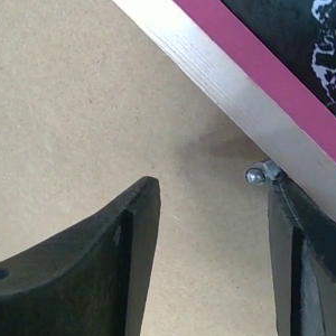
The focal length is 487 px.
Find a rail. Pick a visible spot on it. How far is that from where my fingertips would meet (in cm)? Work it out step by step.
Where the fingertips would meet: at (210, 188), depth ≈ 14.9 cm
Rail: at (208, 47), depth ≈ 14.1 cm
Ahead = object depth - fingertip depth = 14.1 - 14.9 = -0.8 cm
Right of the fingertips ≈ 0.0 cm
Down from the fingertips ≈ -4.2 cm
Straight-line distance = √(ahead² + right² + down²) = √((-0.8)² + 0.0² + (-4.2)²) = 4.3 cm
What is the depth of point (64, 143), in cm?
18.6
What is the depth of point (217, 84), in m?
0.146
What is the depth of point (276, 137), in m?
0.146
